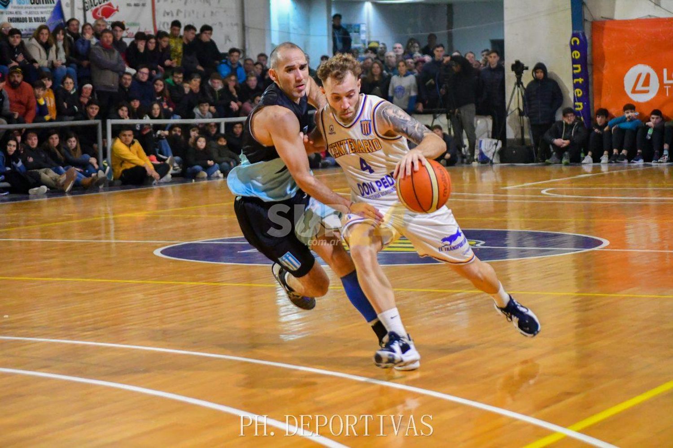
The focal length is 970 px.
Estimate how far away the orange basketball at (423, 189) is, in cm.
477.7
